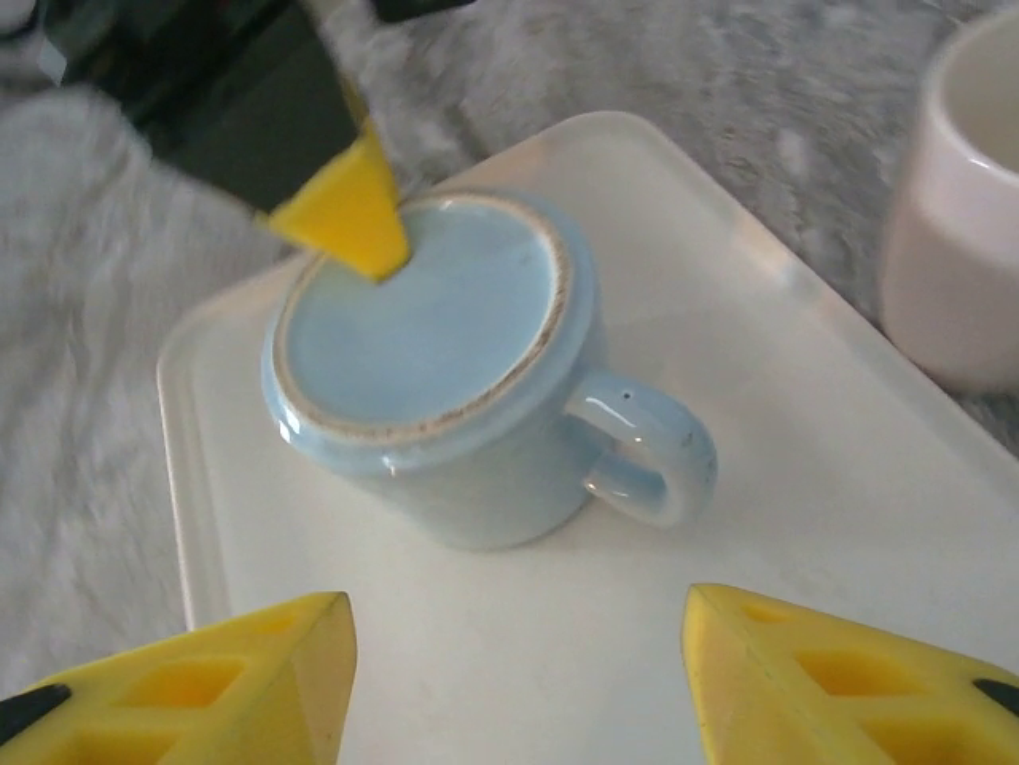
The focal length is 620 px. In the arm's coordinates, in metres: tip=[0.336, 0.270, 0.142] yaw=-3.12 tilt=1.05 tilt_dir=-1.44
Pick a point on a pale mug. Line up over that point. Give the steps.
Pale mug: at (965, 223)
Spot straight below the gripper: (592, 710)
Offset right in the image: about 0.112 m
Offset up in the image: about 0.098 m
Image right, in the arm's axes = (cos(yaw), sin(yaw)) = (cos(-3.12), sin(-3.12)) = (-1.000, -0.022)
Image up, in the arm's axes = (-sin(yaw), cos(yaw)) = (0.022, -1.000)
Move = offset right * image right + offset up * image up = 0.112 * (-1.000, -0.022) + 0.098 * (0.022, -1.000) = (-0.110, -0.100) m
Goal = tip + move = (0.336, 0.270) + (-0.110, -0.100) = (0.226, 0.170) m
Length of the move = sqrt((-0.110)^2 + (-0.100)^2) = 0.149 m
Lined up before the move (within 0.02 m)? 0.149 >= 0.02, so no
